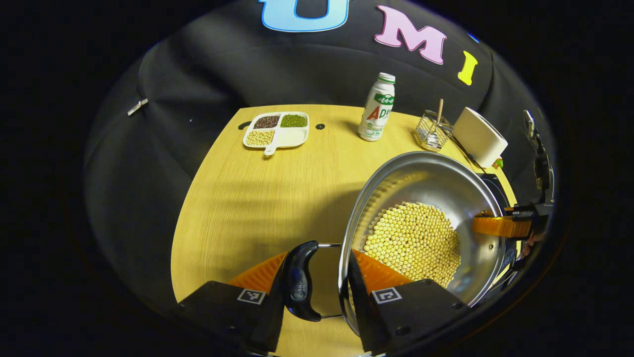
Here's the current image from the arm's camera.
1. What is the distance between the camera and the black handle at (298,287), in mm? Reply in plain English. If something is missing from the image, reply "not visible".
Maybe 86 mm.
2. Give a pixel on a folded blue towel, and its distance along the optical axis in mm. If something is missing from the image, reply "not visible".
not visible
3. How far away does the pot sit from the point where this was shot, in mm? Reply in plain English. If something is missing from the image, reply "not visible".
I'd say 176 mm.
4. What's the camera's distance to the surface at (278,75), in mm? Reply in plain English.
That's 432 mm.
